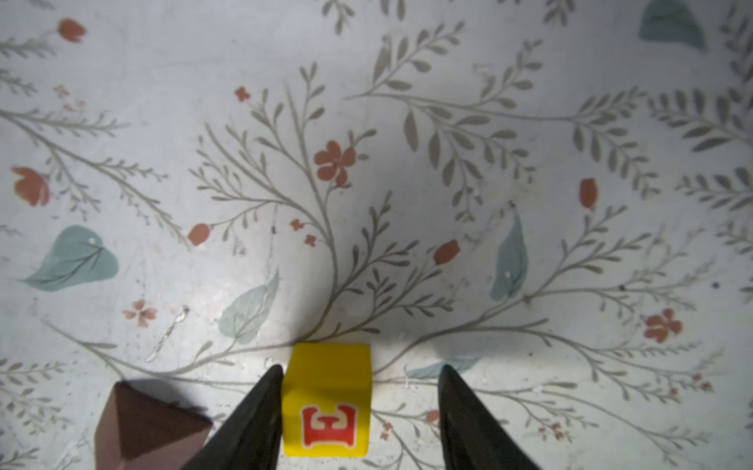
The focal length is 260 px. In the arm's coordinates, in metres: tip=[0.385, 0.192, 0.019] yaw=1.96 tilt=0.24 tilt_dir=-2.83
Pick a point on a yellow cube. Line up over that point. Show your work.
Yellow cube: at (328, 376)
Where the gripper would land: (359, 381)
Error right in the image ~ -0.011 m
Error up in the image ~ 0.007 m
Image right, in the arm's axes = (cos(yaw), sin(yaw)) = (cos(1.96), sin(1.96)) = (-0.379, 0.925)
Image up, in the arm's axes = (-sin(yaw), cos(yaw)) = (-0.925, -0.379)
Move = error right * image right + error up * image up = -0.011 * (-0.379, 0.925) + 0.007 * (-0.925, -0.379) = (-0.002, -0.013) m
Goal = tip + move = (0.385, 0.192) + (-0.002, -0.013) = (0.383, 0.179) m
Length of the move = sqrt((-0.002)**2 + (-0.013)**2) = 0.013 m
Lined up already (within 0.02 m)? 0.013 < 0.02, so yes
